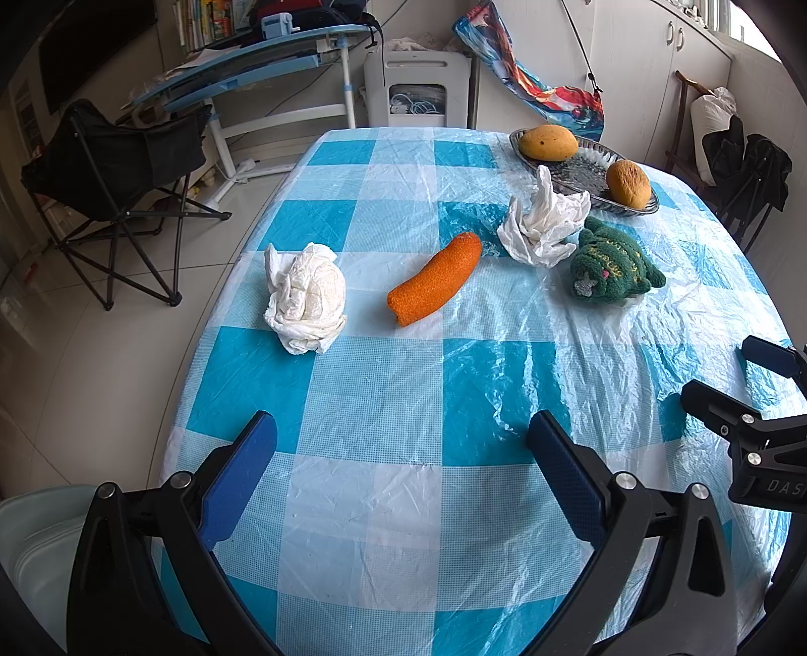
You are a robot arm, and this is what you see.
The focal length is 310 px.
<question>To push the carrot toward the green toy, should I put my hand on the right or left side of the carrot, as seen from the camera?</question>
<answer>left</answer>
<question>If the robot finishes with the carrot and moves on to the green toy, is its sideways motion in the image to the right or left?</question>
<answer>right</answer>
